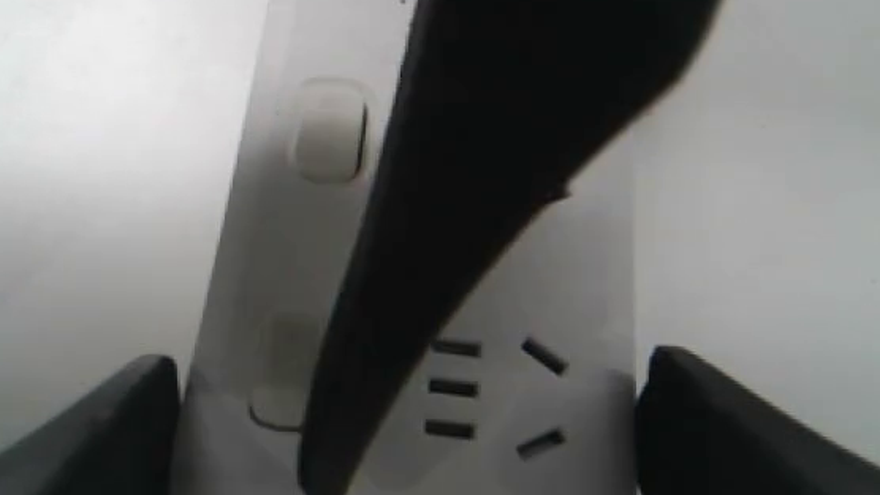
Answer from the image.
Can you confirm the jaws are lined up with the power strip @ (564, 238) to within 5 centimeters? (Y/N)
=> Y.
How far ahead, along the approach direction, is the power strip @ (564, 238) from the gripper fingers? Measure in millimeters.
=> About 9 millimeters.
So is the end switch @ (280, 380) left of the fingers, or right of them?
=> Left.
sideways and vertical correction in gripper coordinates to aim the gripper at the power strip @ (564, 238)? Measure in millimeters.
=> 23 millimeters to the right, then 30 millimeters up.
